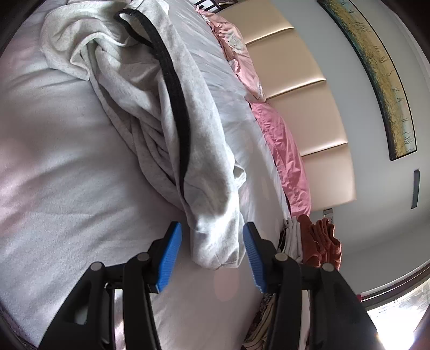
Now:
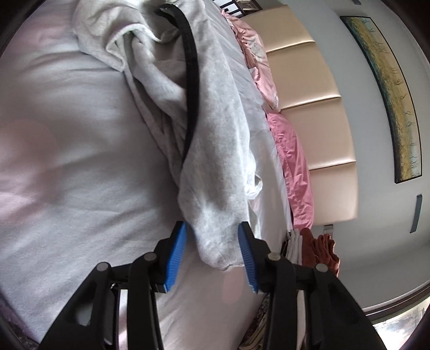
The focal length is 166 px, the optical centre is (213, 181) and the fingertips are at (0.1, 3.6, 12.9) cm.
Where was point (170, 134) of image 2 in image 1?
[138, 133]
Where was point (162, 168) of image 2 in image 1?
[134, 167]
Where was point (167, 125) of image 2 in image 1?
[134, 125]
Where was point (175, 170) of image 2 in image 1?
[145, 168]
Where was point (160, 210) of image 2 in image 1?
[134, 209]
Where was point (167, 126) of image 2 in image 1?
[135, 126]
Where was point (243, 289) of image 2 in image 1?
[240, 285]
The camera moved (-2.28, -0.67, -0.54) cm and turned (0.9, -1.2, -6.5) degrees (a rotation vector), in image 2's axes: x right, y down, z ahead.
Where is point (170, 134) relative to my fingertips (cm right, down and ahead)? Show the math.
In image 1: (138, 133)
Lens distortion: too large to triangulate
Depth by eye ≈ 15.3 cm
Right of the camera ≈ -4.2 cm
Down from the camera ≈ -4.6 cm
Offset = (right, down, depth) − fingertips = (-4.2, -4.6, 15.3) − (0.1, 3.6, 12.9) = (-4.3, -8.2, 2.4) cm
Between the fingers? no
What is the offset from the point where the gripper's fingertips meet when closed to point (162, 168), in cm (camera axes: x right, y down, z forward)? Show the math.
In image 1: (134, 167)
Lens distortion: too large to triangulate
Depth by eye ≈ 15.2 cm
Right of the camera ≈ -4.8 cm
Down from the camera ≈ -1.3 cm
Offset = (right, down, depth) − fingertips = (-4.8, -1.3, 15.2) − (0.1, 3.6, 12.9) = (-4.9, -4.9, 2.3) cm
Between the fingers? no
